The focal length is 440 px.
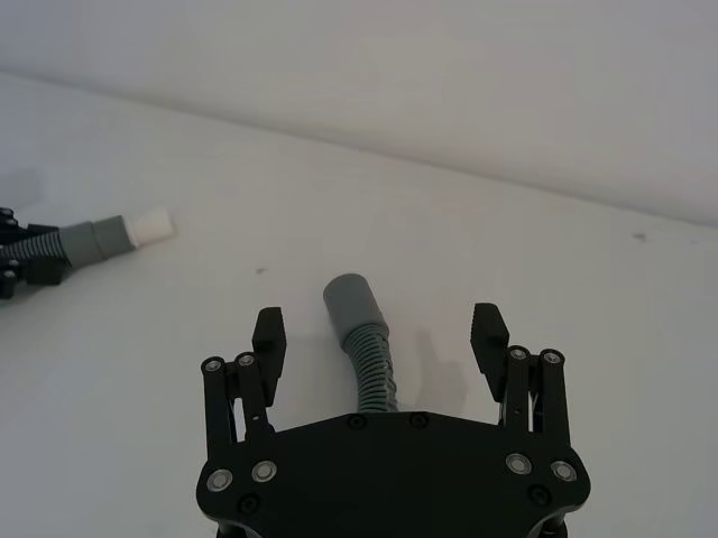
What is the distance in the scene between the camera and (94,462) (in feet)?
0.638

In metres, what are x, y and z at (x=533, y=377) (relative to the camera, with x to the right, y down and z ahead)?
(0.058, 0.036, 0.147)

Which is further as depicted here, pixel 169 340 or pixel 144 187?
pixel 144 187

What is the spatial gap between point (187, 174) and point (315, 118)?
0.115 metres

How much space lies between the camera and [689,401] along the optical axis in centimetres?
21.7

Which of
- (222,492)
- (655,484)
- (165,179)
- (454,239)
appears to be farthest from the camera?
(165,179)

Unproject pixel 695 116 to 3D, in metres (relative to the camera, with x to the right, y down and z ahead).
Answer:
(0.205, -0.094, 0.268)

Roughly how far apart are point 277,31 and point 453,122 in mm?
150

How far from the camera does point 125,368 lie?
22.7 centimetres

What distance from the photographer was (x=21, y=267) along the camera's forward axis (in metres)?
0.249

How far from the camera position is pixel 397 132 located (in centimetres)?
35.2

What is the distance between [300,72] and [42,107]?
10.37 inches

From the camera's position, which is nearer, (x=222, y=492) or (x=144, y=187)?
(x=222, y=492)

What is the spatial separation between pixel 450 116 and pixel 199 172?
0.198 meters

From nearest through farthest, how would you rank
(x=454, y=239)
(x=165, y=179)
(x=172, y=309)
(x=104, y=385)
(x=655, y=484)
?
(x=655, y=484)
(x=104, y=385)
(x=172, y=309)
(x=454, y=239)
(x=165, y=179)

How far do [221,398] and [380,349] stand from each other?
0.085 metres

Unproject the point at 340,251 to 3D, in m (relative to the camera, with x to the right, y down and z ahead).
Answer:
(-0.013, -0.011, 0.286)

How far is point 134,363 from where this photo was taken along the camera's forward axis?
22.9cm

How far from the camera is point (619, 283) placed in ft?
0.890

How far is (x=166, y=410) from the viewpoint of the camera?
0.211 m

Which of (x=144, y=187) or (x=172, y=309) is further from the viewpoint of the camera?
(x=144, y=187)

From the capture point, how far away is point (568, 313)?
0.837ft

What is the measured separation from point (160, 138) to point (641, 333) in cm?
38.8
